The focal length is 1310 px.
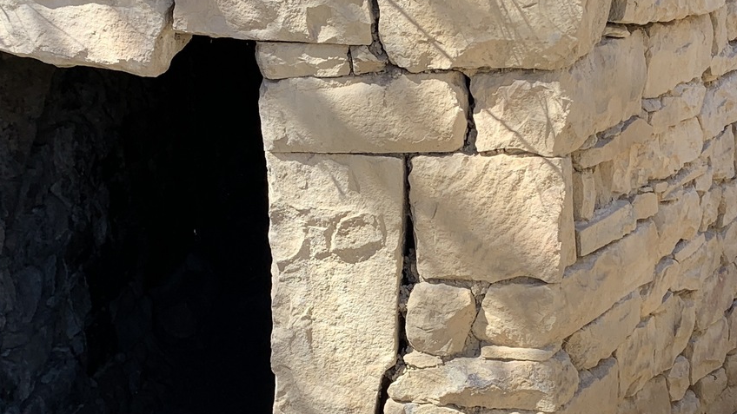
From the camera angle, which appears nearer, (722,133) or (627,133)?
(627,133)

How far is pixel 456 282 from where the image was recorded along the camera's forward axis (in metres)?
3.08

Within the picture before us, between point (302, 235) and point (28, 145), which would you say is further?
point (28, 145)

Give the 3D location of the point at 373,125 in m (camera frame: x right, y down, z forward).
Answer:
(0.01, -0.18, 3.01)

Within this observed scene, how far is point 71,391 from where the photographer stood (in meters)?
5.24

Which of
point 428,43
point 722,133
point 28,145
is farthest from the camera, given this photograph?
point 28,145

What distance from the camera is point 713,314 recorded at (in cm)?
390

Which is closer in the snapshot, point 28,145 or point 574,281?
point 574,281

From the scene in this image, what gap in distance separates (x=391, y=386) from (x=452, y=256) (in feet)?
1.21

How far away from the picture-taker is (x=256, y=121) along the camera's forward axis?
6.98m

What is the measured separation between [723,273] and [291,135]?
1567 mm

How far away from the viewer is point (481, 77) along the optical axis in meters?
2.95

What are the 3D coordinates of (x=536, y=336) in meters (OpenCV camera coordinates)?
(0.40, 0.30, 3.05)

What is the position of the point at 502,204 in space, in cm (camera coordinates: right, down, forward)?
(31, -1, 299)

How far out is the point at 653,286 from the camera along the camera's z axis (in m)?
3.51

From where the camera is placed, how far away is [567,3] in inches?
112

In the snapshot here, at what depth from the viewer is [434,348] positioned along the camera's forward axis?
311 cm

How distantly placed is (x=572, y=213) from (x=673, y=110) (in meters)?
0.59

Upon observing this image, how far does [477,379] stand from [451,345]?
103 mm

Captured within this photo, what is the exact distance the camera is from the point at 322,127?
9.99 ft

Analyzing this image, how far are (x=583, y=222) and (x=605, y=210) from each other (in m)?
0.12

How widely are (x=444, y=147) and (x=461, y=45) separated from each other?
0.80 feet

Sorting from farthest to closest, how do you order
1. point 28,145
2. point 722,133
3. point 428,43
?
point 28,145, point 722,133, point 428,43
